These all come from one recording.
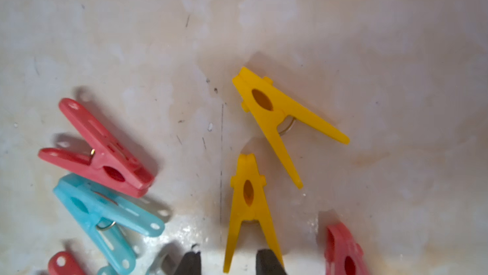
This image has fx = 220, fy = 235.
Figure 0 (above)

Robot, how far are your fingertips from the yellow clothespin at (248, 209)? I estimate 1.0 inches.
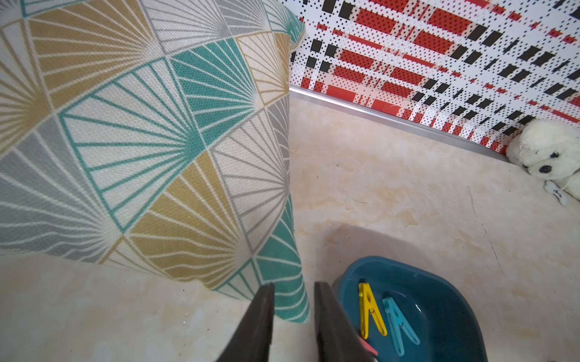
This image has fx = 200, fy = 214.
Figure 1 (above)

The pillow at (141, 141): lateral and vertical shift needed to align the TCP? 3.7 inches left and 2.0 inches up to line up with the pillow at (141, 141).
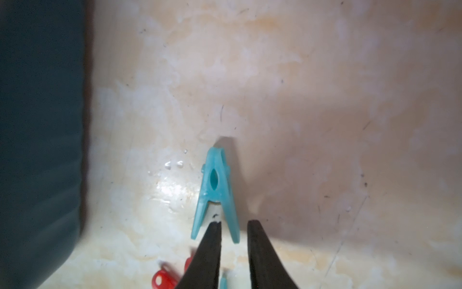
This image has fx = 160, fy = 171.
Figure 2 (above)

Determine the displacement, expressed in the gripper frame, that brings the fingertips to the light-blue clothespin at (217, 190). The fingertips need to go 0.5 inches left, 0.9 inches up and 0.5 inches forward.
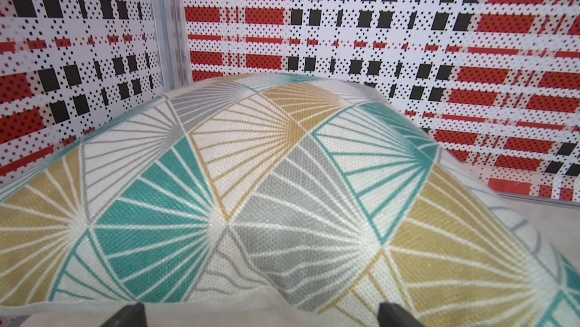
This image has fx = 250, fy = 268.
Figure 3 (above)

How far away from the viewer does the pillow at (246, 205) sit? That's 5.2 inches.
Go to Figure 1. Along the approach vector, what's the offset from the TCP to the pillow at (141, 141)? About 2.4 inches, forward only.
